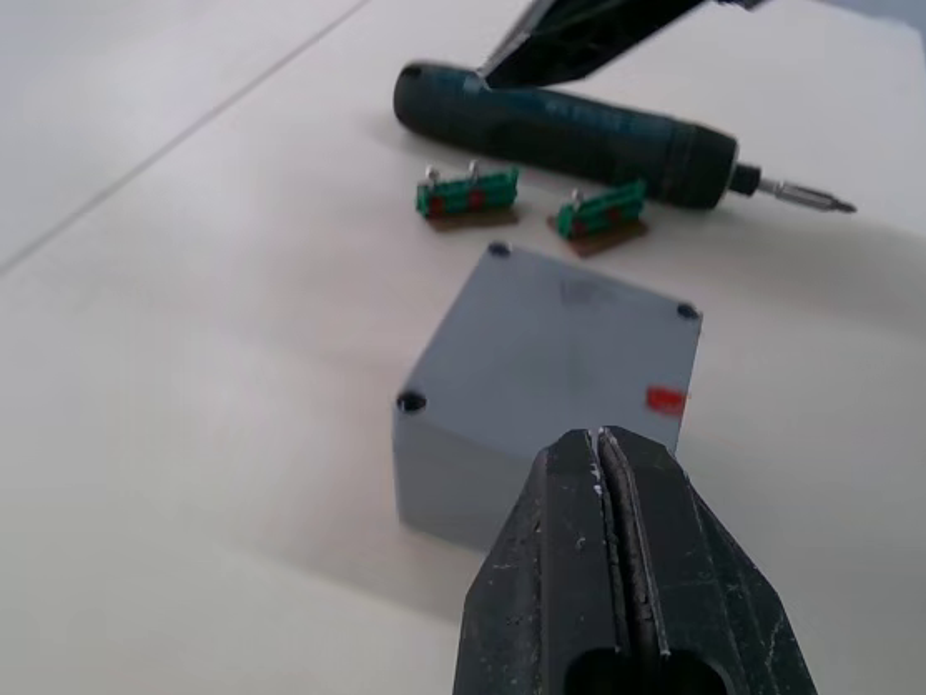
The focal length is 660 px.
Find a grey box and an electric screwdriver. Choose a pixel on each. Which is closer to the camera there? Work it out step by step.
Grey box: pixel (549, 348), depth: about 18.6 cm
Electric screwdriver: pixel (556, 132), depth: about 31.4 cm
Comparison: 18.6 < 31.4
Closer: grey box
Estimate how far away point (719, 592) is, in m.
0.06
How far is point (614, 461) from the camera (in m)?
0.08
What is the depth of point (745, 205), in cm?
34.9
